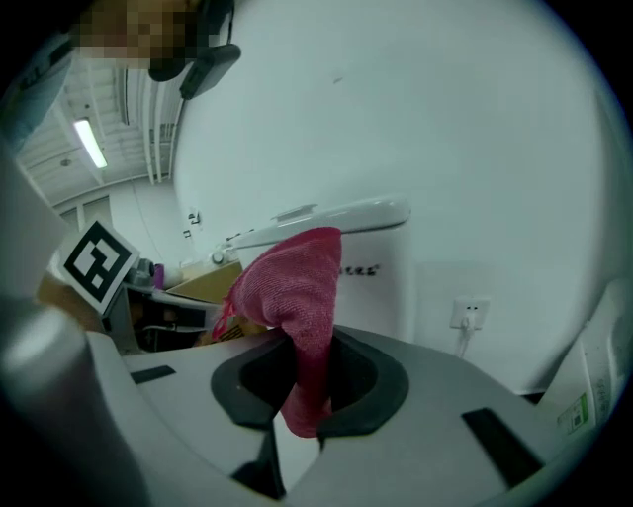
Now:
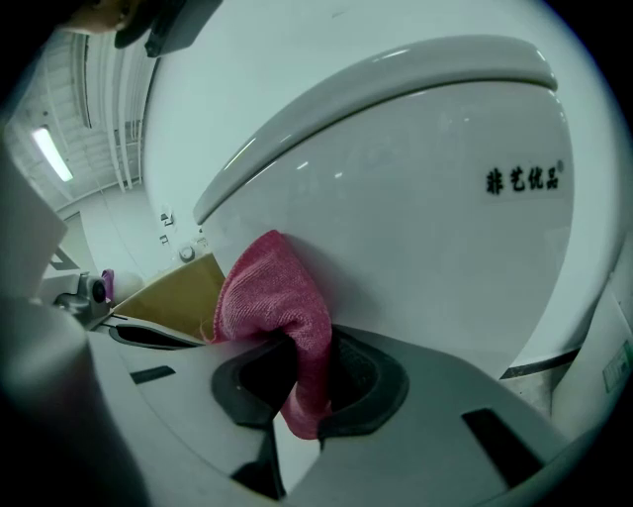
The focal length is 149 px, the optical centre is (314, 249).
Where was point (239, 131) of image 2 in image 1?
[264, 170]
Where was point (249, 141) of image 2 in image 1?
[267, 230]
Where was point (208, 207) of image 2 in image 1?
[244, 244]
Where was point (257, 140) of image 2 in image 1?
[270, 232]
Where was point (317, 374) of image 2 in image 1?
on the gripper
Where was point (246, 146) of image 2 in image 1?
[265, 231]
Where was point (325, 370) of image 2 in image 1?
on the gripper
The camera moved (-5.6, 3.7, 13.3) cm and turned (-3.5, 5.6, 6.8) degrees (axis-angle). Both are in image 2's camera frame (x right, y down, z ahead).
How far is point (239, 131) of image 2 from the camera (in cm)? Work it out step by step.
In image 1: (264, 170)
Lens distortion: too large to triangulate
Estimated depth ≈ 33.4 cm
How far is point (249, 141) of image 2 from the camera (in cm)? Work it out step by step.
In image 1: (267, 230)
Lens distortion: too large to triangulate
Estimated depth ≈ 7.9 cm
